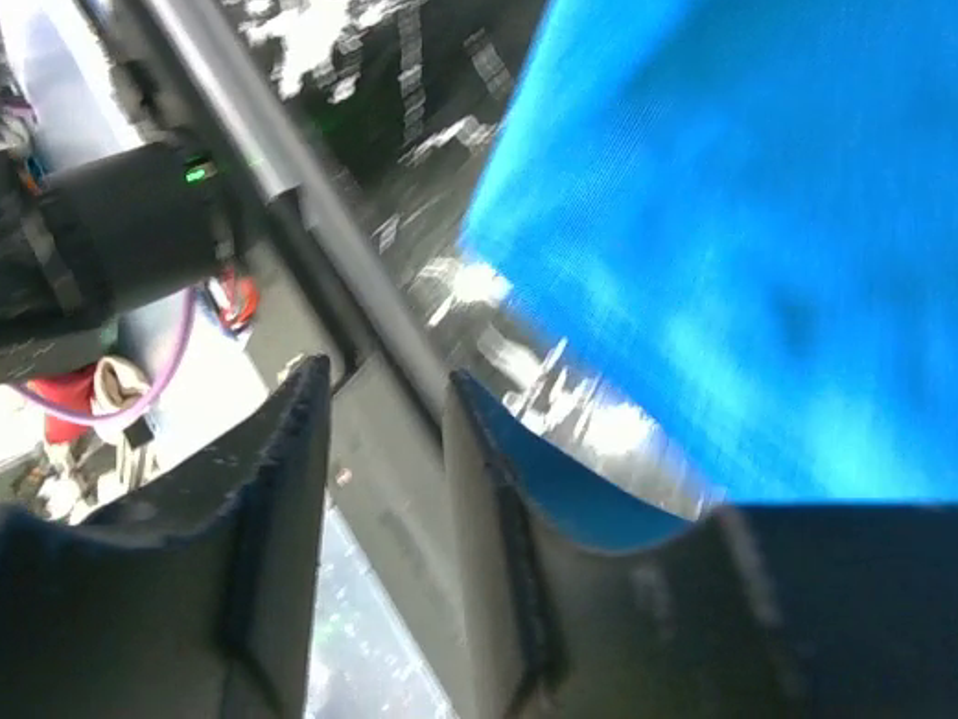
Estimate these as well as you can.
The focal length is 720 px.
Let me know the depth of the blue napkin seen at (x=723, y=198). [millimetres] No need to be exact. Format: JSON
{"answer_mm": 129}
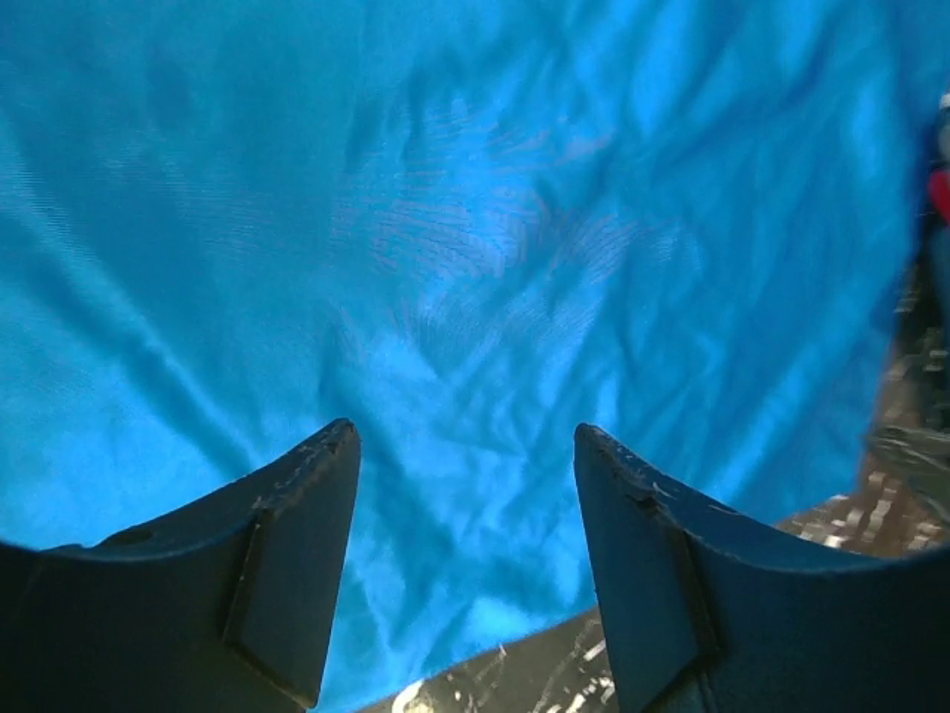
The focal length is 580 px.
Let me know the depth of the cloth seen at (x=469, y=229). [millimetres] No need to be exact. Format: JSON
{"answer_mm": 210}
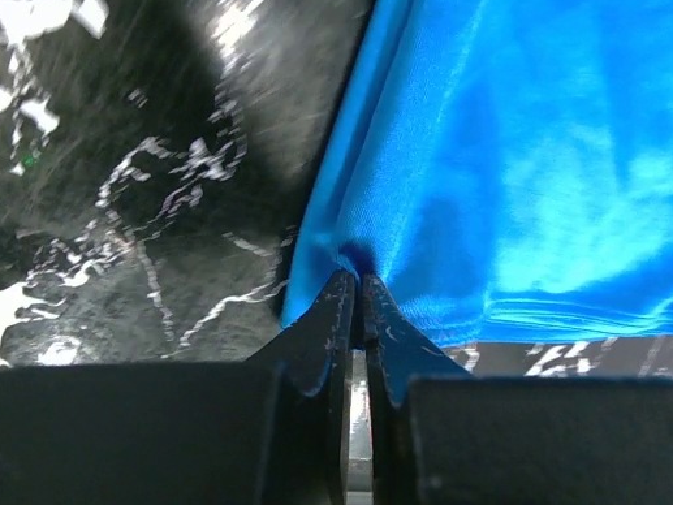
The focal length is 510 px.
Let me know the depth of the blue napkin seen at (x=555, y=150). [millimetres] No need to be exact. Format: JSON
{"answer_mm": 184}
